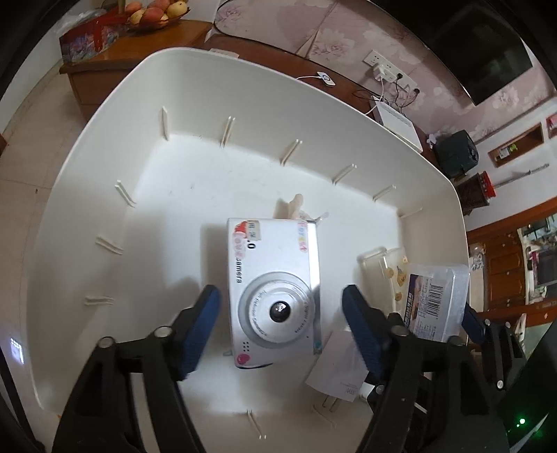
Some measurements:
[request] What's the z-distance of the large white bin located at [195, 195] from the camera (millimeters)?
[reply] roughly 156 millimeters
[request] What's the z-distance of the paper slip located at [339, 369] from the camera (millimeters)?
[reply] roughly 136 millimeters
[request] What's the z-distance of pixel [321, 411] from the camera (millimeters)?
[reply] roughly 135 millimeters
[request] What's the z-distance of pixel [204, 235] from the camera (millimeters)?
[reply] roughly 152 millimeters
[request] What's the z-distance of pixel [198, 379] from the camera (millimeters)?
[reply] roughly 120 millimeters
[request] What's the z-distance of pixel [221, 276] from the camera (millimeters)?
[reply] roughly 149 millimeters
